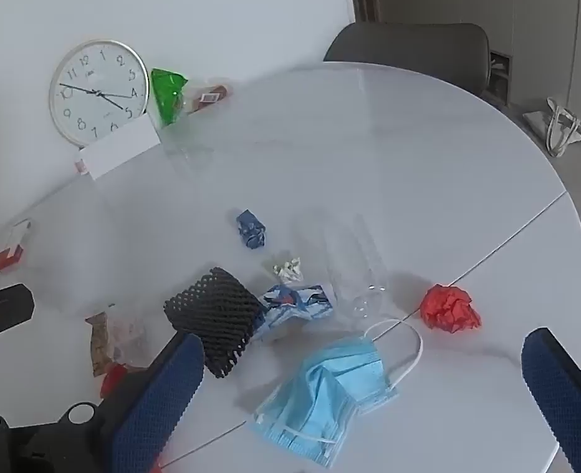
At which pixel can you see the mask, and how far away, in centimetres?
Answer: (320, 401), 32.6 centimetres
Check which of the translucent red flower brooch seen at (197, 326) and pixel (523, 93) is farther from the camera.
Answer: This photo doesn't show any translucent red flower brooch.
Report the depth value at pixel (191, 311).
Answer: The depth is 46.5 centimetres.
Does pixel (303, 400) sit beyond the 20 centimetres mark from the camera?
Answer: Yes.
